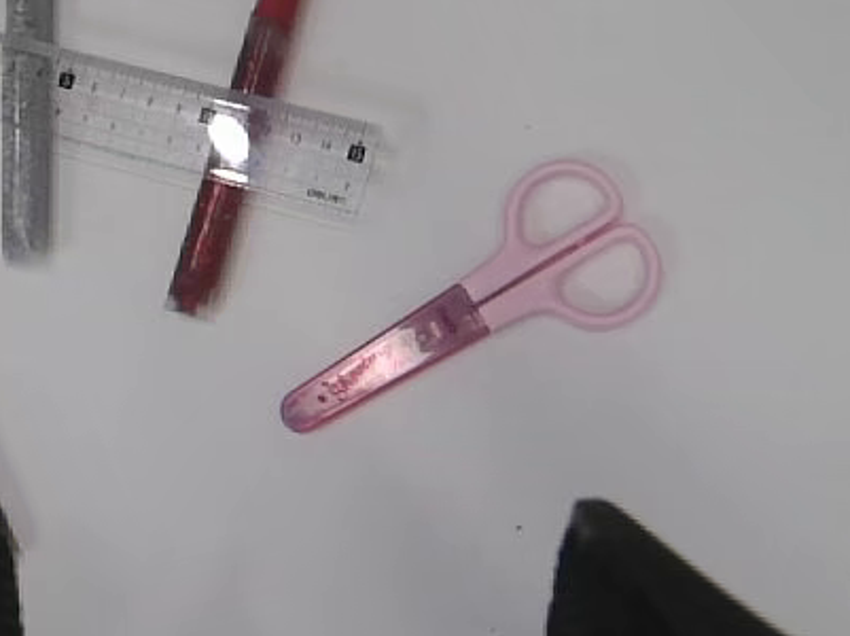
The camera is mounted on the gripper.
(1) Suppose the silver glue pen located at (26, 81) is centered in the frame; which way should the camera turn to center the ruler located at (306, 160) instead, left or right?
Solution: right
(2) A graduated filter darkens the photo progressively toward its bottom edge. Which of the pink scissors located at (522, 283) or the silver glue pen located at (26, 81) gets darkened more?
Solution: the pink scissors
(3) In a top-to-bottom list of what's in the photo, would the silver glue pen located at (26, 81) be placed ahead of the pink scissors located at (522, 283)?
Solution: yes
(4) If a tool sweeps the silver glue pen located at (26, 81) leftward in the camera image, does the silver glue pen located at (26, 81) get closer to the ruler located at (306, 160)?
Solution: no
